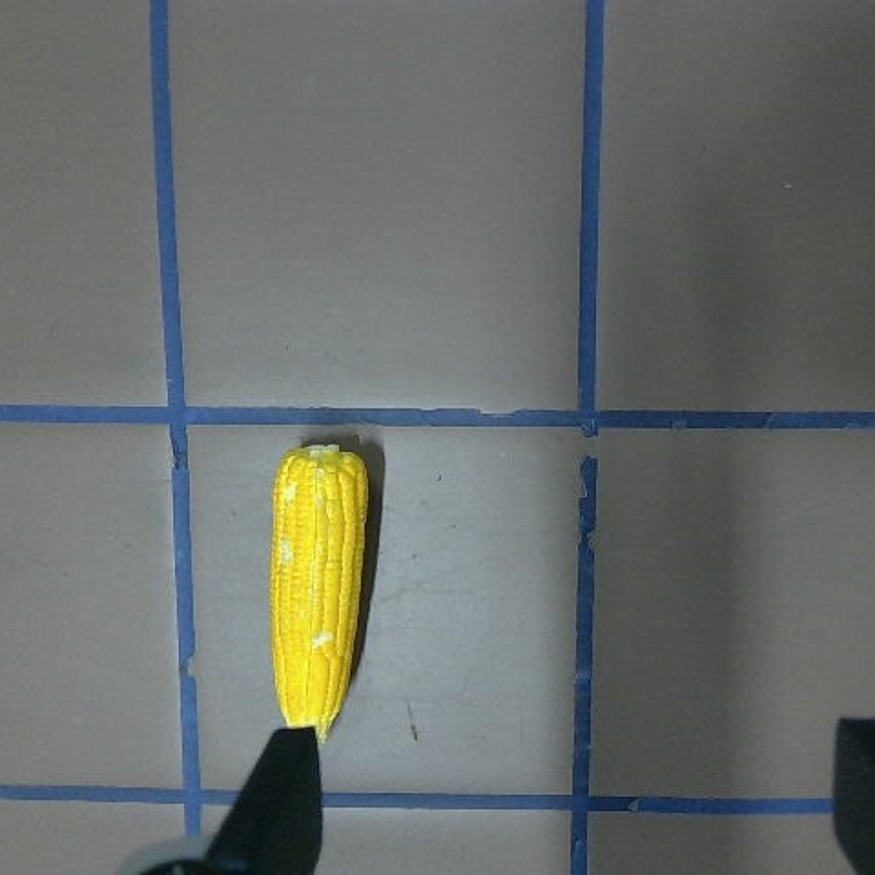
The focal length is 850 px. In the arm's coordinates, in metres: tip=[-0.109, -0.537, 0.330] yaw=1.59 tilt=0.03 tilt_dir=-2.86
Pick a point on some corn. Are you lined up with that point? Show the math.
Corn: pixel (323, 487)
Where the gripper would land: (534, 489)
Gap right in the picture ≈ -0.113 m
Gap up in the picture ≈ 0.010 m
Picture right, in the arm's axes = (cos(yaw), sin(yaw)) = (cos(1.59), sin(1.59)) = (-0.019, 1.000)
Picture up, in the arm's axes = (-sin(yaw), cos(yaw)) = (-1.000, -0.019)
Move = gap right * picture right + gap up * picture up = -0.113 * (-0.019, 1.000) + 0.010 * (-1.000, -0.019) = (-0.008, -0.113) m
New position = tip + move = (-0.109, -0.537) + (-0.008, -0.113) = (-0.117, -0.650) m
Length of the move = sqrt((-0.008)^2 + (-0.113)^2) = 0.113 m
Lined up (within 0.02 m)? 0.113 >= 0.02, so no
